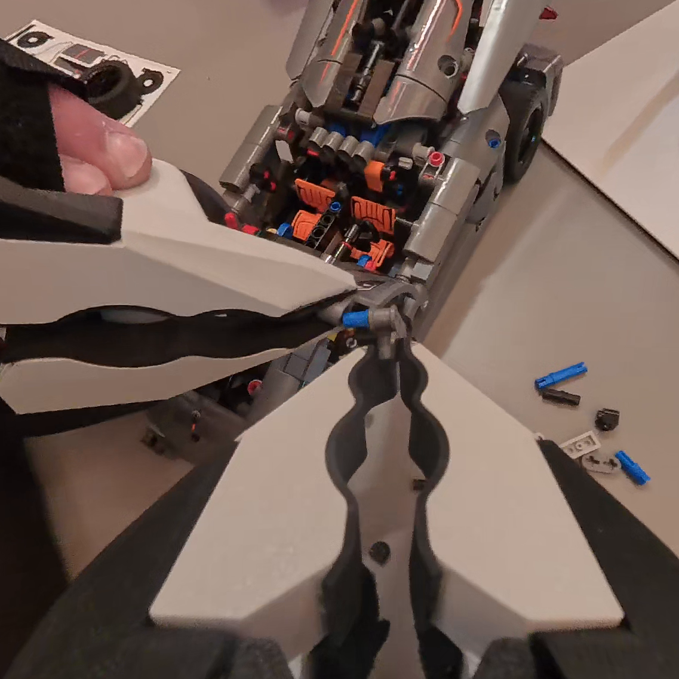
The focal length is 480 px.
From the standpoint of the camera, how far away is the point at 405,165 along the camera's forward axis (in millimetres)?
209

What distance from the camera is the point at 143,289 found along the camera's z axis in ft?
0.411

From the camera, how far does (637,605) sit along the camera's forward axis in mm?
58

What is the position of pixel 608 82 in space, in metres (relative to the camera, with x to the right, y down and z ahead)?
(0.157, -0.147, 0.283)

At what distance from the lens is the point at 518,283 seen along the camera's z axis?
241 mm

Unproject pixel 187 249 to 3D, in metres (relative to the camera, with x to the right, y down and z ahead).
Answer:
(-0.036, -0.021, 0.123)

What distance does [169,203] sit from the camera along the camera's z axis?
0.146 metres

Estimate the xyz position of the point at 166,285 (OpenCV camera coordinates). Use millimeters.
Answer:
(-42, -12, 126)

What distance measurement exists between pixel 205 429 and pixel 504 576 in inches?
6.48

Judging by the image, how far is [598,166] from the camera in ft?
0.846

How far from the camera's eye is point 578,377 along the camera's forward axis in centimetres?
21.1

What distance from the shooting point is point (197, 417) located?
20.7cm

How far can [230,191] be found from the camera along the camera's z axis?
244mm
